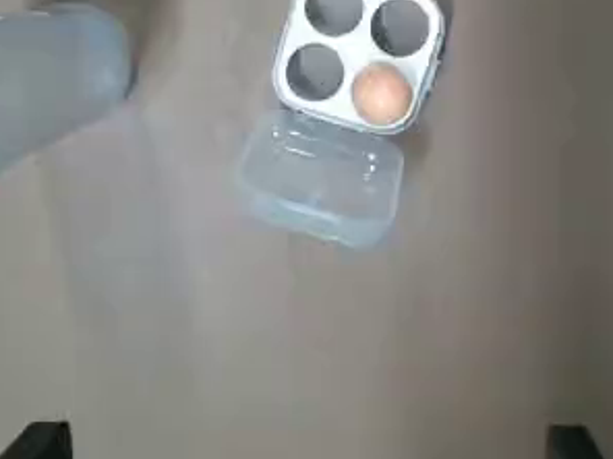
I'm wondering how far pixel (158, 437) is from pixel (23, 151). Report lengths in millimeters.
320 millimetres.

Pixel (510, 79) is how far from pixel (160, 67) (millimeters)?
256 millimetres.

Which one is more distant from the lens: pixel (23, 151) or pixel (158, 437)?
Pixel (158, 437).

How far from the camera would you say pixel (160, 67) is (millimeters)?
591 millimetres.

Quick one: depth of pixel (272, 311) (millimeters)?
640 millimetres.

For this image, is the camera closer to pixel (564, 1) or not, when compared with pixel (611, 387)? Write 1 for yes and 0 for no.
1

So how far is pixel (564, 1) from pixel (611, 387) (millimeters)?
307 millimetres.

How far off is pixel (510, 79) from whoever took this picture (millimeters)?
571 millimetres.

